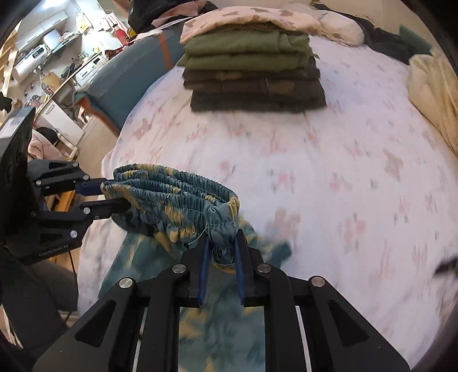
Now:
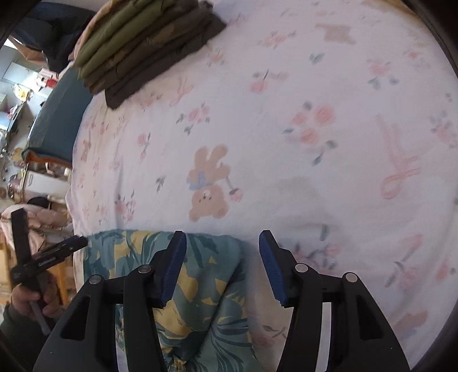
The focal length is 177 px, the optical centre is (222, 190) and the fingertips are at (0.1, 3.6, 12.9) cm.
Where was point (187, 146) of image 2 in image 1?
[272, 201]
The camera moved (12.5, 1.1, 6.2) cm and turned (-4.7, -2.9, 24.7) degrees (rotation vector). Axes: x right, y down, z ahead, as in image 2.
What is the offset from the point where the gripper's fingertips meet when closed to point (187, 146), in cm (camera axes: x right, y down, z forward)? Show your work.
In image 1: (272, 201)
Lens distortion: small
With the camera's turn undone = (272, 201) rotated by (4.7, 2.9, -24.7) degrees = (279, 163)
Parallax in x = 279 - 187 = 92 px
Pixels from centre = 279 - 222 = 57 px
Depth = (focal length * move right - pixels from centre * move ahead) / parallax = (177 * 12.5 - 57 * 6.2) / 92 = (2212.5 - 353.4) / 92 = 1859.1 / 92 = 20.2 cm
Right of the camera: about -4.1 cm
Down from the camera: about -5.2 cm
From the fingertips = (right, down, depth) - fingertips = (-4.1, -5.2, 20.2) - (0.1, 3.6, 12.9) = (-4.2, -8.8, 7.3) cm
Between the fingers? no
